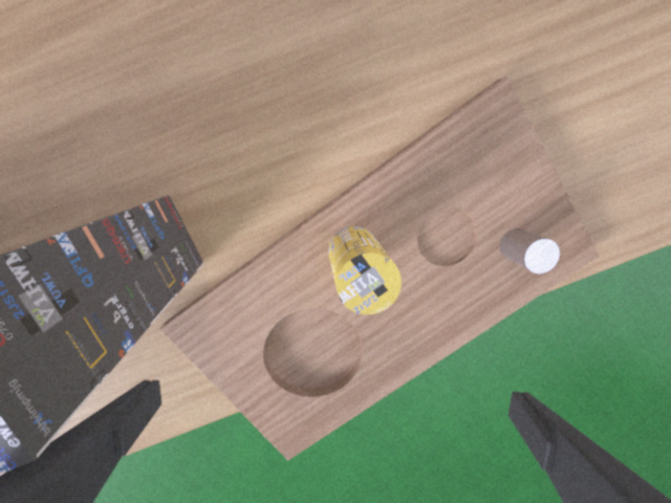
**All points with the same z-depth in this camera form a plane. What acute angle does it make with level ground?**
16°

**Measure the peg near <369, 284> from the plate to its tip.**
5 centimetres

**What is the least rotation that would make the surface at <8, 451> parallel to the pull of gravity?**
90°

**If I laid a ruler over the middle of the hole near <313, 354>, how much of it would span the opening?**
5 centimetres

